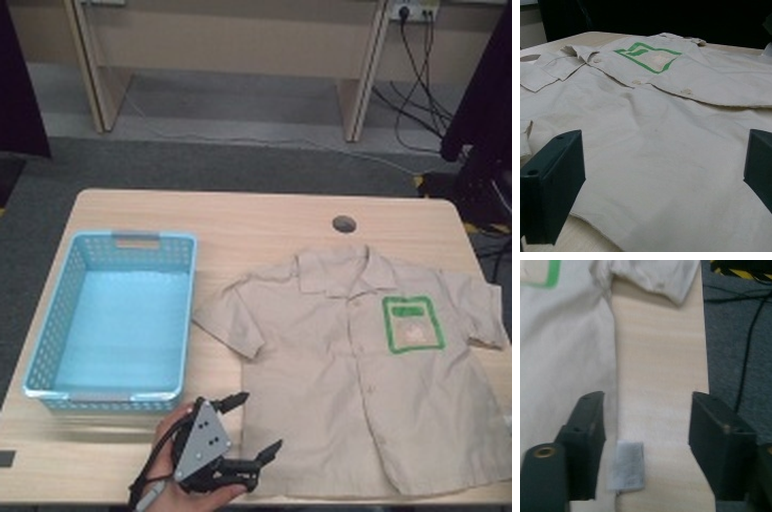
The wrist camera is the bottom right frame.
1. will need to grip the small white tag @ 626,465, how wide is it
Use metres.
Around 0.018 m, I'd say.
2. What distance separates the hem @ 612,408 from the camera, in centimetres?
The camera is 16.1 cm from the hem @ 612,408.
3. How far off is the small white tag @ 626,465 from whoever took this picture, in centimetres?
Around 14.7 cm.
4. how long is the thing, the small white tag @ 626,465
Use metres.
0.029 m or so.
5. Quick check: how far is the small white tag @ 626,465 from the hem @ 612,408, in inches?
Approximately 1.5 in.
